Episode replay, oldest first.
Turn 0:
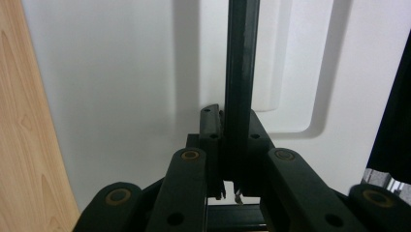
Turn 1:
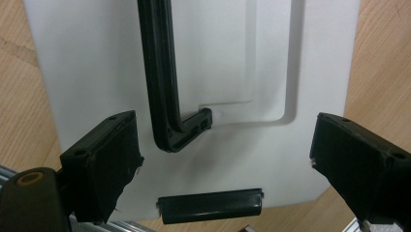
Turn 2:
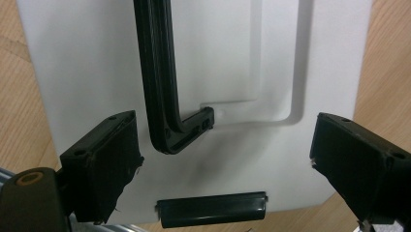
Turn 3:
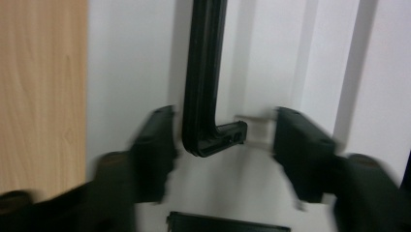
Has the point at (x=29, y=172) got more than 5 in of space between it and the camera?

Yes.

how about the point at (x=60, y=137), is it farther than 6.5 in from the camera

Yes.

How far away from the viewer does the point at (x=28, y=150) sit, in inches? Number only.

11.1

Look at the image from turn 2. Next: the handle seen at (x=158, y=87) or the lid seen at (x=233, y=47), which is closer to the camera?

handle

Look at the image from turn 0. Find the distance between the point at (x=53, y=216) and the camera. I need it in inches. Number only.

11.9

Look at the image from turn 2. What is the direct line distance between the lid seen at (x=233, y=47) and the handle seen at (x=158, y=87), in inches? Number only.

2.3

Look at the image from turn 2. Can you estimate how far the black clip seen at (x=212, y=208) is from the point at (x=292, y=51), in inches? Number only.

4.3

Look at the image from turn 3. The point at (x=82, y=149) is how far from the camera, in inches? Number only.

10.9

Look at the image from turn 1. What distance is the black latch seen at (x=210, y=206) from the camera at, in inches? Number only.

5.7

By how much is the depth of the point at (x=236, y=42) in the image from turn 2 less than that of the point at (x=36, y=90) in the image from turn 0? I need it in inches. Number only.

4.9

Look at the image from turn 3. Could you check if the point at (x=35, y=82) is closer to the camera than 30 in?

Yes.

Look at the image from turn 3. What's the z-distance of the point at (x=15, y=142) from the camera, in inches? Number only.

11.0

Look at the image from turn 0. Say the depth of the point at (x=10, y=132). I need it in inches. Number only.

10.1

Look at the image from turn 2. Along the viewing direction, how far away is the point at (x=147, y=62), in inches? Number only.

2.8

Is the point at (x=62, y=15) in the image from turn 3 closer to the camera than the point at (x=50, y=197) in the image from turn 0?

Yes.

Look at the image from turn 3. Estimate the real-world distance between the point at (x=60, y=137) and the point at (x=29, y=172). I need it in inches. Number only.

2.9

